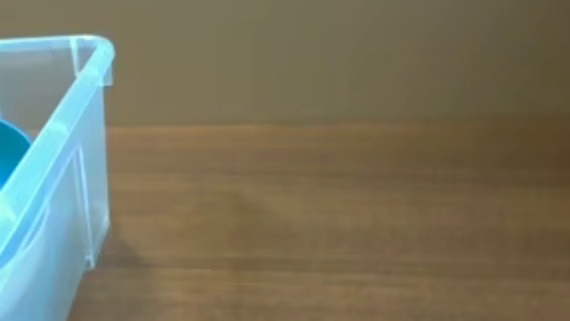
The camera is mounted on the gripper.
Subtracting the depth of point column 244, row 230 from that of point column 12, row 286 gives -20.3 cm.
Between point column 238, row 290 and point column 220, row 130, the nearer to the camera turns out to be point column 238, row 290.
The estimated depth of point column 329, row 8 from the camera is 57.9 cm.
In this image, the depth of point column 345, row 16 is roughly 58.3 cm.
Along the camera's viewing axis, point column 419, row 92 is 61.9 cm out.
